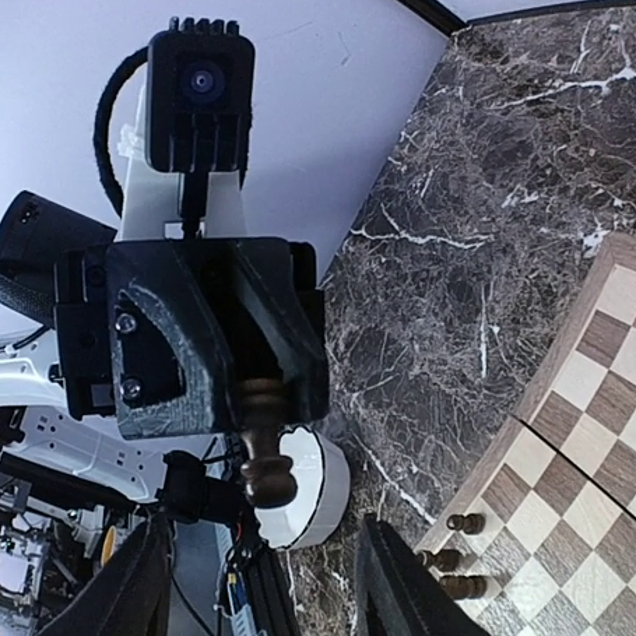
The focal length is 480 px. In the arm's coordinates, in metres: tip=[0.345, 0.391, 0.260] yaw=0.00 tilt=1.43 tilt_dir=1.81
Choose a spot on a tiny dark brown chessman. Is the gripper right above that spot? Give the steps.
Tiny dark brown chessman: pixel (461, 587)
Spot straight below the gripper: (631, 569)
Gap right in the picture ~ -0.099 m
Gap up in the picture ~ 0.029 m (measured parallel to the ground, though from here the point appears below the landing spot)
Picture right, in the arm's axes = (cos(yaw), sin(yaw)) = (cos(0.00), sin(0.00)) = (1.000, 0.000)
Picture up, in the arm's axes = (-sin(yaw), cos(yaw)) = (0.000, 1.000)
Move = gap right * picture right + gap up * picture up = -0.099 * (1.000, 0.000) + 0.029 * (0.000, 1.000) = (-0.099, 0.029) m
New position = tip + move = (0.345, 0.391) + (-0.099, 0.029) = (0.246, 0.420) m
Length of the move = sqrt((-0.099)**2 + 0.029**2) = 0.103 m
Lined up (within 0.02 m)? 0.103 >= 0.02, so no
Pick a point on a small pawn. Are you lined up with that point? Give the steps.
Small pawn: pixel (471, 524)
Spot straight below the gripper: (631, 569)
Gap right in the picture ~ -0.092 m
Gap up in the picture ~ 0.072 m
Picture right, in the arm's axes = (cos(yaw), sin(yaw)) = (cos(0.00), sin(0.00)) = (1.000, 0.000)
Picture up, in the arm's axes = (-sin(yaw), cos(yaw)) = (0.000, 1.000)
Move = gap right * picture right + gap up * picture up = -0.092 * (1.000, 0.000) + 0.072 * (0.000, 1.000) = (-0.092, 0.072) m
New position = tip + move = (0.345, 0.391) + (-0.092, 0.072) = (0.253, 0.463) m
Length of the move = sqrt((-0.092)**2 + 0.072**2) = 0.117 m
Lined up (within 0.02 m)? 0.117 >= 0.02, so no
